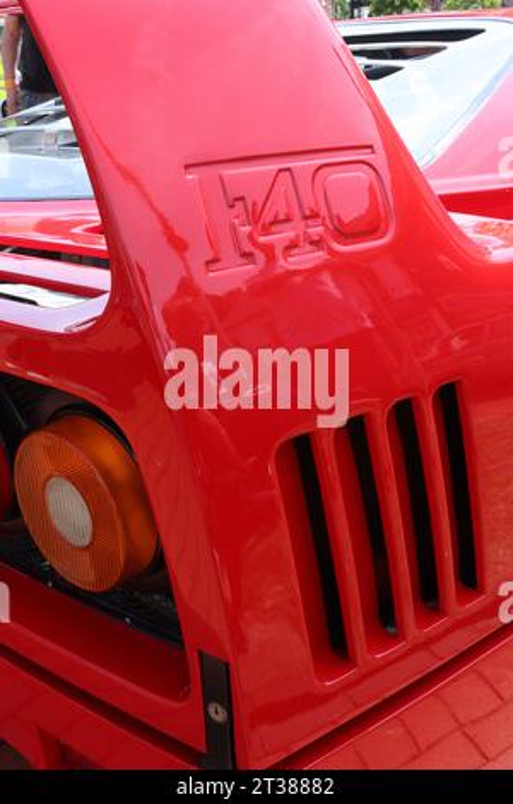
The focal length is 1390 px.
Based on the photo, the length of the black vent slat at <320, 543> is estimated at 0.157 meters.
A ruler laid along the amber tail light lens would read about 0.124 meters.
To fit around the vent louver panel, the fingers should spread 0.188 meters.
